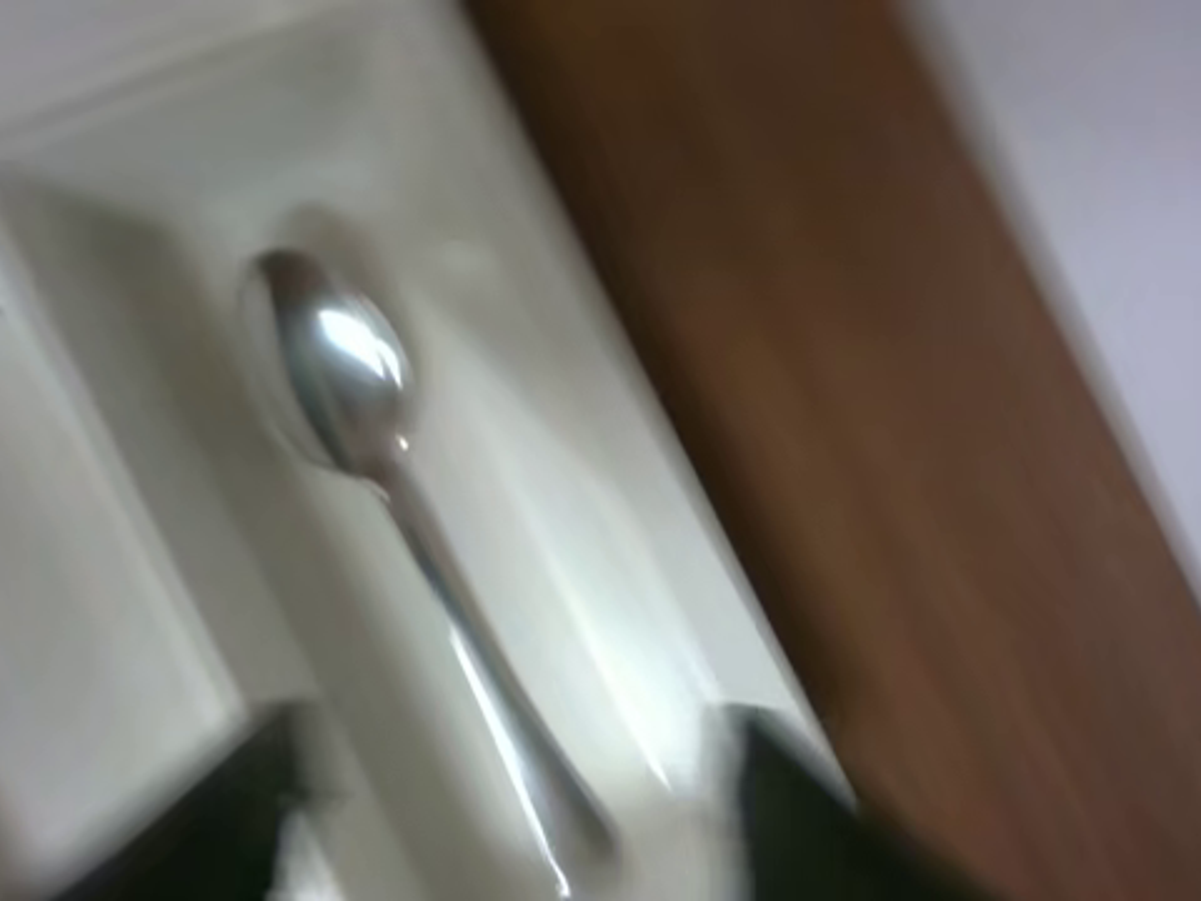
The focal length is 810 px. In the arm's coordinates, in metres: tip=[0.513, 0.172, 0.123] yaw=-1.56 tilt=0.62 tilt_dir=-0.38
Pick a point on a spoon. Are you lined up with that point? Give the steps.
Spoon: at (341, 386)
Going straight down, the gripper lands at: (386, 643)
Error right in the image ~ -0.014 m
Error up in the image ~ 0.064 m
Image right, in the arm's axes = (cos(yaw), sin(yaw)) = (cos(-1.56), sin(-1.56)) = (0.011, -1.000)
Image up, in the arm's axes = (-sin(yaw), cos(yaw)) = (1.000, 0.011)
Move = error right * image right + error up * image up = -0.014 * (0.011, -1.000) + 0.064 * (1.000, 0.011) = (0.064, 0.015) m
Goal = tip + move = (0.513, 0.172) + (0.064, 0.015) = (0.577, 0.187) m
Length of the move = sqrt(0.064**2 + 0.015**2) = 0.066 m
Lined up (within 0.02 m)? 0.066 >= 0.02, so no
